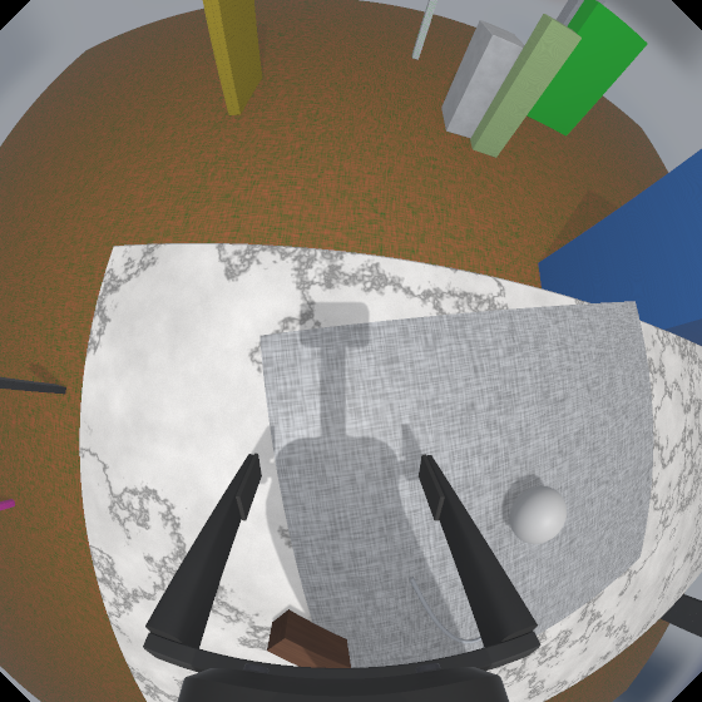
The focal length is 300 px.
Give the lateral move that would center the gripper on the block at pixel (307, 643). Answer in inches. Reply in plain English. For the fingers to line up with the block at pixel (307, 643), the hand should shift 1.0 inches left.
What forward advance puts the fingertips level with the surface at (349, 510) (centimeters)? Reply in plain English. The remaining forward travel before the fingers are even with the surface at (349, 510) is 2.4 centimeters.
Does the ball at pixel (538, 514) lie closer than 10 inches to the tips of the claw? yes
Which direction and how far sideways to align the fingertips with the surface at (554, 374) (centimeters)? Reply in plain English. The left/right displacement of the surface at (554, 374) relative to the tool tip is 16.9 centimeters right.
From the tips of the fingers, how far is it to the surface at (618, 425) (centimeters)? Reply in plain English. From the fingertips, the distance to the surface at (618, 425) comes to 27.4 centimeters.
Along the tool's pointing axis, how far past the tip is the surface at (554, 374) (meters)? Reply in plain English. Only counting the approach direction, the surface at (554, 374) is forward of the fingertip plane by 0.067 meters.
